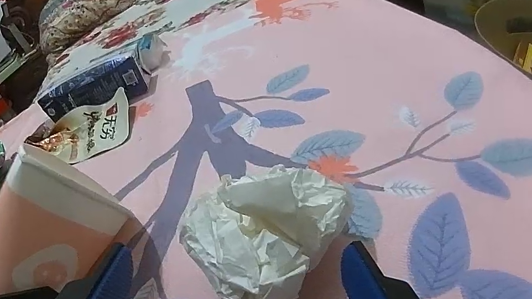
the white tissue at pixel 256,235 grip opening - 1.9 inches
